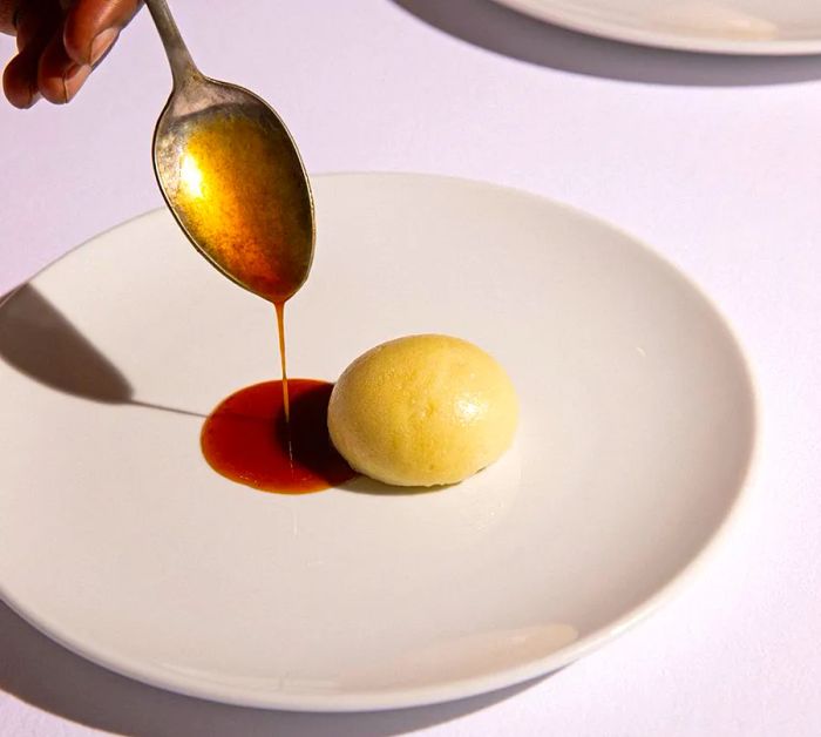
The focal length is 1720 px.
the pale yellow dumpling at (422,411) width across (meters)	0.058
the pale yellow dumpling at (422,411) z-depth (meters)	0.529
